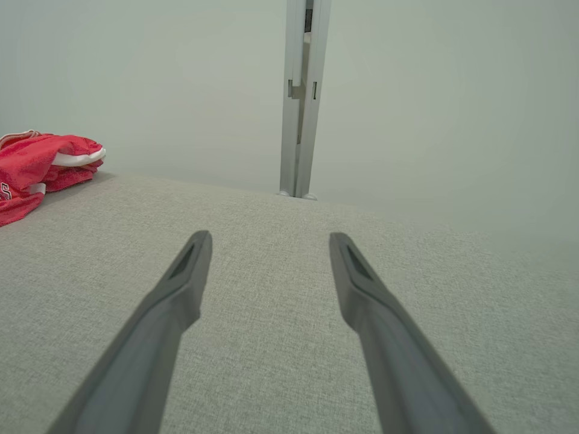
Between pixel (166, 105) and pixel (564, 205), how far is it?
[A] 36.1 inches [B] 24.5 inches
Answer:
[A]
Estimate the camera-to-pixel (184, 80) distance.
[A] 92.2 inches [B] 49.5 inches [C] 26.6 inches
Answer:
[C]
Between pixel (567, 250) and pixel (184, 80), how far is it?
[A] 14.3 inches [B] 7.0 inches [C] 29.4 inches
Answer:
[C]
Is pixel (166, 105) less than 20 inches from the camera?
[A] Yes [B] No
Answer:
[B]
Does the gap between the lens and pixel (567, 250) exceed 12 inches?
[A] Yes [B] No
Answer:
[A]
